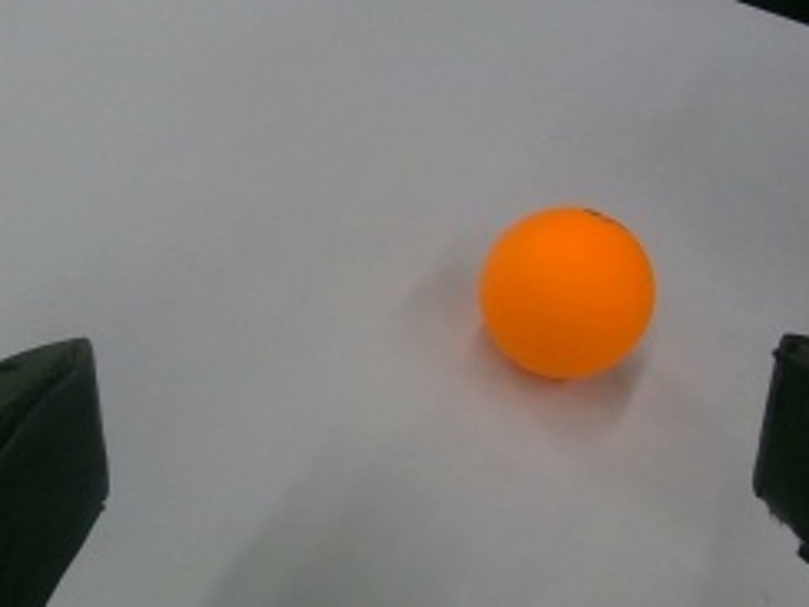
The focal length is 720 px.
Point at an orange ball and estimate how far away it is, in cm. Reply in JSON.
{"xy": [565, 280], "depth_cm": 15.5}
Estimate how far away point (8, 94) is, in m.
0.233
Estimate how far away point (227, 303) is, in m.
0.185
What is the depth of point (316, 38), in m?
0.279
